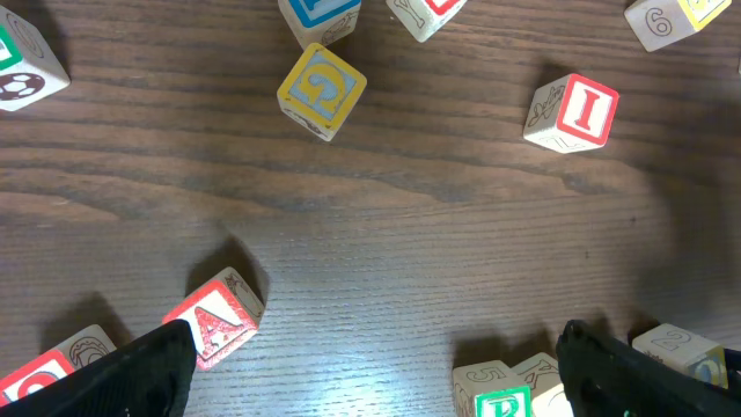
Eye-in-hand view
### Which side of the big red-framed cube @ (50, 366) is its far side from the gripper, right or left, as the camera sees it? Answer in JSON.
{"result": "left"}

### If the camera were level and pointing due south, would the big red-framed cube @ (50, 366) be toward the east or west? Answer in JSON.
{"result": "east"}

